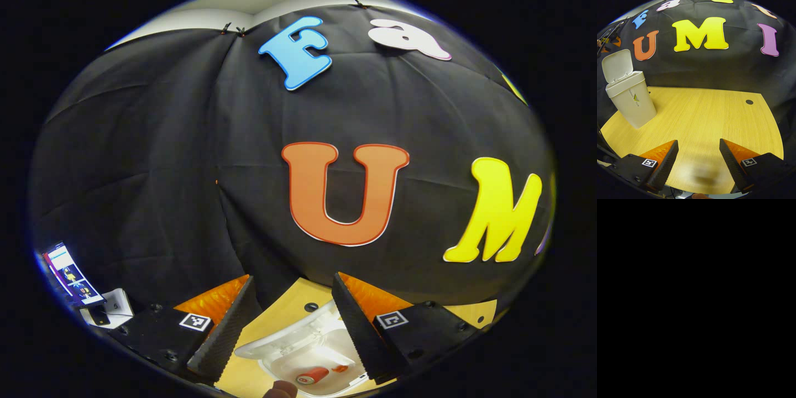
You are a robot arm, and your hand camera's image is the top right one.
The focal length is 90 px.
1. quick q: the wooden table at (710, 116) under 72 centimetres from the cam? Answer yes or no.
yes
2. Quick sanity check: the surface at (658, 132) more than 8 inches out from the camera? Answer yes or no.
yes
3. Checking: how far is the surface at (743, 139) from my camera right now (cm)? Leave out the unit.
29.7
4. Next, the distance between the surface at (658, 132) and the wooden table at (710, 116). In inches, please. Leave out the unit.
11.1
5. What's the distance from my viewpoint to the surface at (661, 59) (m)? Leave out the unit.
0.580
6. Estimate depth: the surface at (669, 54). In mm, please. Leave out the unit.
545
